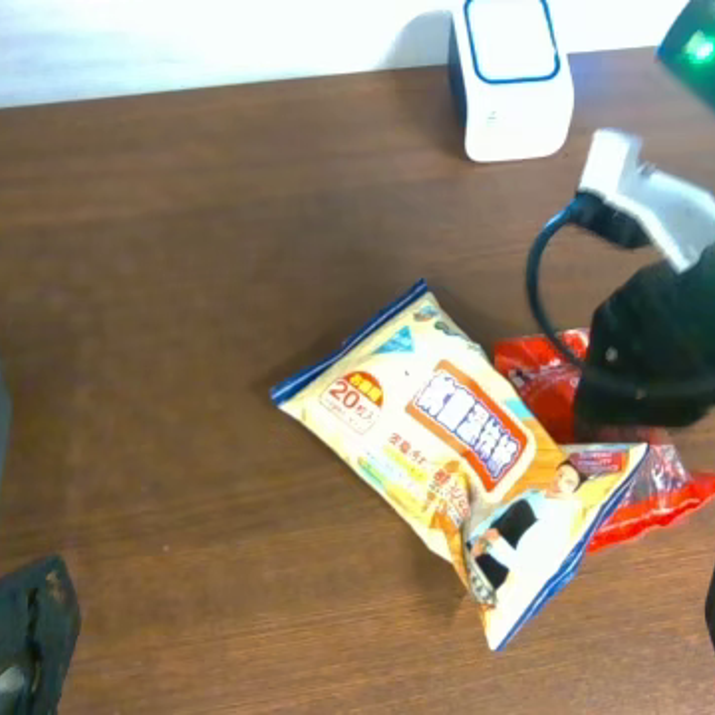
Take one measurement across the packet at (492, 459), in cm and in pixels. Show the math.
Real size ≈ 19.3 cm
Opposite edges: (370, 322), (581, 559)
Apparent size = √((581 − 370)² + (559 − 322)²) = 317 px
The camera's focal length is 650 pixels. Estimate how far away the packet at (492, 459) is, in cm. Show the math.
Depth = focal length × real size ÷ apparent size = 650 × 19.3 ÷ 317 = 39.6 cm
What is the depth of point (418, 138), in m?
0.578
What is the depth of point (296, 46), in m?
0.591
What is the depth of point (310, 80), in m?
0.611
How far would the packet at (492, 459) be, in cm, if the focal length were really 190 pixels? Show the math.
Depth = focal length × real size ÷ apparent size = 190 × 19.3 ÷ 317 = 11.6 cm
